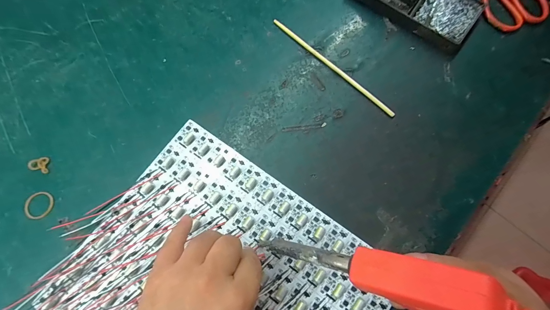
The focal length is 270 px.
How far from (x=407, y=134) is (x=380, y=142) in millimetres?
34

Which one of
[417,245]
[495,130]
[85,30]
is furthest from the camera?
[85,30]

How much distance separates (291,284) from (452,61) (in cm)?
33.0

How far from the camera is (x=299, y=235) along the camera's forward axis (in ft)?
0.934

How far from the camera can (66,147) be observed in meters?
0.313

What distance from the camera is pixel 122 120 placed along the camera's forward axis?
0.323m

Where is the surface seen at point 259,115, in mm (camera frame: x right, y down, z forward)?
(-19, -47, 323)

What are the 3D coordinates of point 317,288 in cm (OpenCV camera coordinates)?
(4.3, 13.5, 27.1)

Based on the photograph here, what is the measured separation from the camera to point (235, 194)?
297 millimetres

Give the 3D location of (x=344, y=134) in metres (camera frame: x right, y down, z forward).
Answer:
(0.082, -0.024, 0.316)

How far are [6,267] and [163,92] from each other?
24.7 cm

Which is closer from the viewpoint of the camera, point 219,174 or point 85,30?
point 219,174

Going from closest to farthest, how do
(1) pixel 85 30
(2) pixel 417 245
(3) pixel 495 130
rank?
(2) pixel 417 245
(3) pixel 495 130
(1) pixel 85 30

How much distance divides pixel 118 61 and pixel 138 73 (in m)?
0.034

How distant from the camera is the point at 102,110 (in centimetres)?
32.7

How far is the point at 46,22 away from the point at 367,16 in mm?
431

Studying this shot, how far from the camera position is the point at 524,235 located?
40.93 inches

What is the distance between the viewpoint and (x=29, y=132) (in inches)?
12.59

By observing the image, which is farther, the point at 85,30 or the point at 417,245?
the point at 85,30

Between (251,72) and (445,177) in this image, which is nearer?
(445,177)

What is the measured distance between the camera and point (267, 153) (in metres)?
0.310

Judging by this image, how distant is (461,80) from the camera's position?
0.329m

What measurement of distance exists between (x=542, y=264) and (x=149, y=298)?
147.3 centimetres
